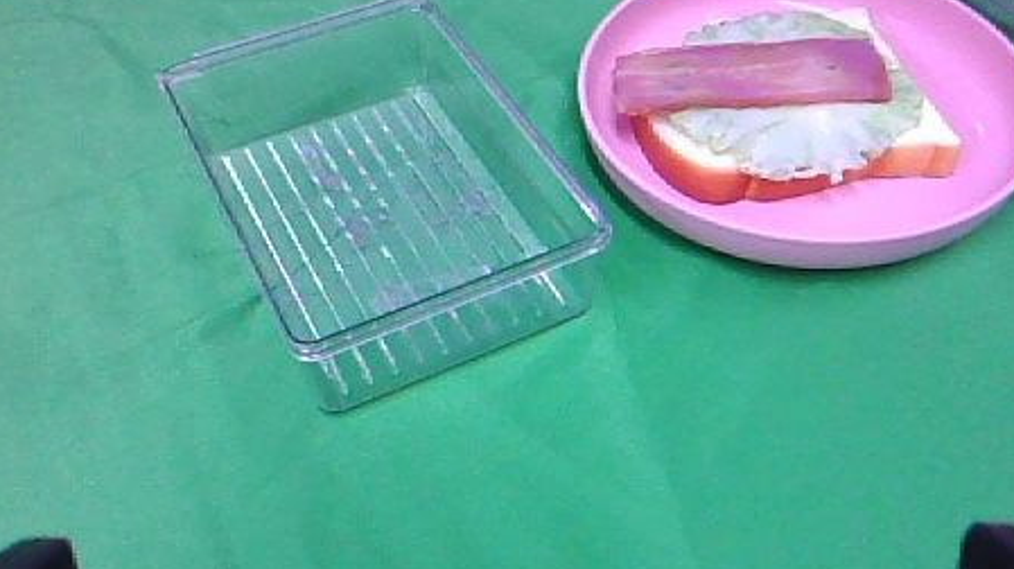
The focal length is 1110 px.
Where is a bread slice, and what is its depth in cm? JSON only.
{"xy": [707, 174], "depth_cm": 49.7}
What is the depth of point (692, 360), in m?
0.45
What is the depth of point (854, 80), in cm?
51.6
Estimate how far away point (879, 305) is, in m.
0.47
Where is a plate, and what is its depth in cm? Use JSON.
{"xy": [859, 224], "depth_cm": 49.3}
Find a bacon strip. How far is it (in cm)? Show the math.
Location: (802, 71)
Endpoints: (614, 82), (887, 66)
Apparent span = √((887 − 614)² + (82 − 66)²) = 273 px
True span ≈ 12.7 cm
Distance = focal length × true span ÷ apparent span = 1110 × 12.7 ÷ 273 = 51.6 cm
